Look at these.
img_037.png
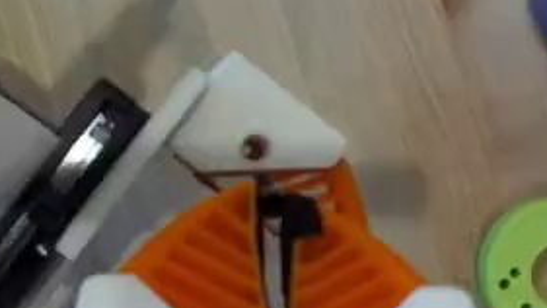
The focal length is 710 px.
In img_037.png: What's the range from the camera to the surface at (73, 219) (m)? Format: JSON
{"value_m": 0.219}
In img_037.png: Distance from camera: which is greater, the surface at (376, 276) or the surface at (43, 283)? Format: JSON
{"value": "surface at (43, 283)"}
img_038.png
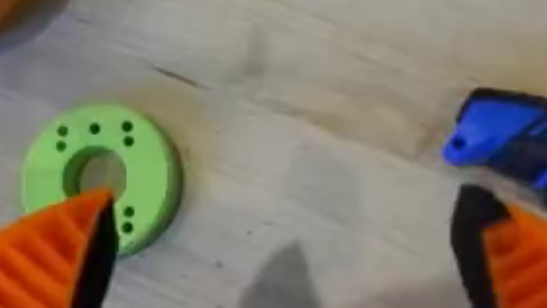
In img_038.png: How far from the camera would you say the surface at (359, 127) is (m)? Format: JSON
{"value_m": 0.404}
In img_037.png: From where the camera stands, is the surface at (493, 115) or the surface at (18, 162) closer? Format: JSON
{"value": "surface at (18, 162)"}
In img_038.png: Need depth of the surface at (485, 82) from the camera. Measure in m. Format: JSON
{"value_m": 0.400}
